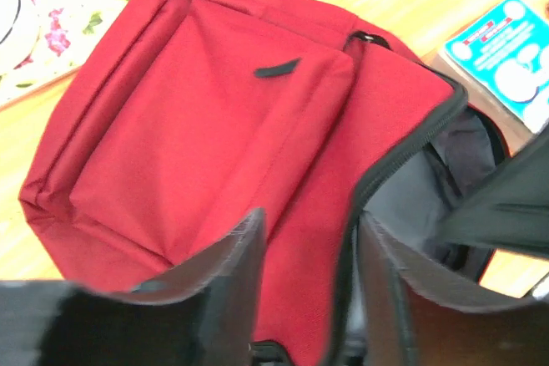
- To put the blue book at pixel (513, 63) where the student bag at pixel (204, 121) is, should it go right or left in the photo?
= left
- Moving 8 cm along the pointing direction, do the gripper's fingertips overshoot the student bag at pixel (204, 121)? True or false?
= false
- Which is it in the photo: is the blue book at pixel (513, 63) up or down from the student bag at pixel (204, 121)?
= up
